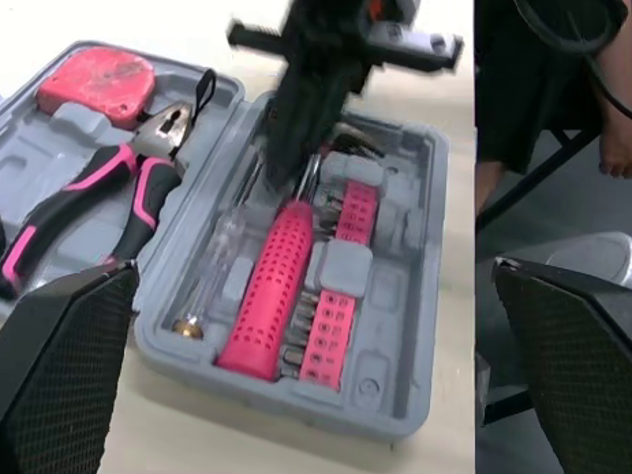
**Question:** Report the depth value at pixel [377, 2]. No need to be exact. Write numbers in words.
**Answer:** nine inches

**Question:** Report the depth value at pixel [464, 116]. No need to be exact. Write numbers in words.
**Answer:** fifteen inches

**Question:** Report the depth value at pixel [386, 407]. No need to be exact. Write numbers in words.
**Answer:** nine inches

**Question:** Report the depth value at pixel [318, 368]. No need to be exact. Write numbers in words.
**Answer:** eight inches

